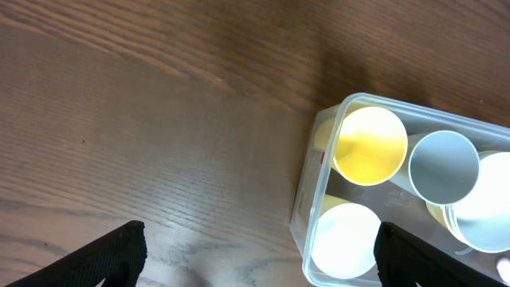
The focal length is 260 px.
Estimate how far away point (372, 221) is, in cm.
25.4
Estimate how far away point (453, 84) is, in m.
0.35
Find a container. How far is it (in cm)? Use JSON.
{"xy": [399, 208], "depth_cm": 35.4}
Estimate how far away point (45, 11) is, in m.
0.28
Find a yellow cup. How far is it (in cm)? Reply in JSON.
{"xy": [370, 151], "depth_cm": 29.4}
